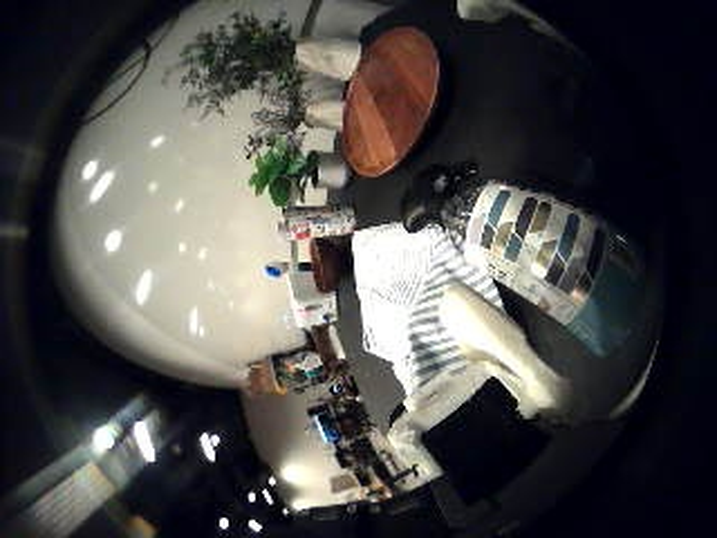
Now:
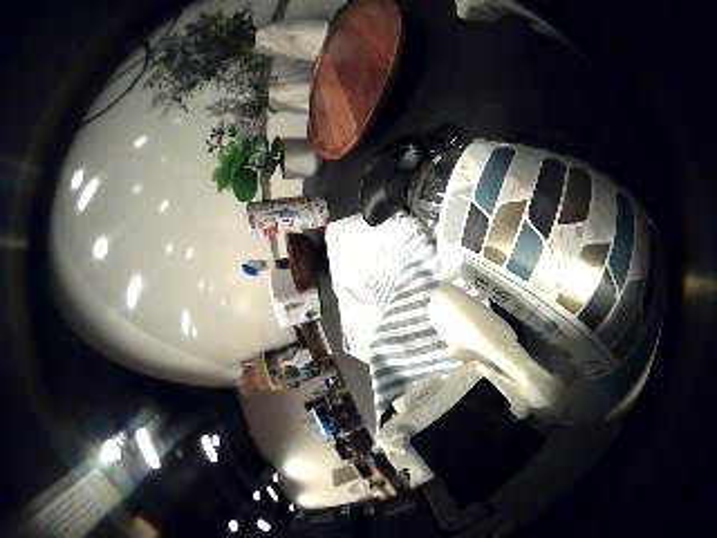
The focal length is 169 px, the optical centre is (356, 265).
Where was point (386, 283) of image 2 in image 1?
[414, 285]
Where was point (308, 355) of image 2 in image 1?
[317, 359]
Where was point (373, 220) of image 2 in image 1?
[414, 228]
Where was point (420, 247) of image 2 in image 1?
[446, 251]
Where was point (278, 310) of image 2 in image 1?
[297, 311]
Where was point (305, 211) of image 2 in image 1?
[335, 219]
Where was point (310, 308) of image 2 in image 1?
[328, 310]
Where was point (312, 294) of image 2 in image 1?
[331, 298]
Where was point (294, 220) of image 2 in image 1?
[325, 227]
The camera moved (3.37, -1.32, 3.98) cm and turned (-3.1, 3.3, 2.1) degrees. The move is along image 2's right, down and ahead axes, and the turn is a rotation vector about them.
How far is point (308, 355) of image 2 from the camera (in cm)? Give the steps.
Match in image 1: (317, 359)
Lens distortion: too large to triangulate
Depth ~ 135.9 cm
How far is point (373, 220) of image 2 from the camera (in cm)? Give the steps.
Match in image 1: (414, 228)
Lens distortion: small
Corrected for the turn = (414, 228) rotated by (3.1, -3.3, -2.1) degrees = (402, 217)
Parallax in x = 402 - 373 = 29 px
Pixels from centre = 402 - 356 = 46 px
Depth = (focal length * move right - pixels from centre * move ahead) / parallax = (169 * 3.37 - 46 * 3.98) / 29 = (569.53 - 183.08) / 29 = 386.45 / 29 = 13.3 cm
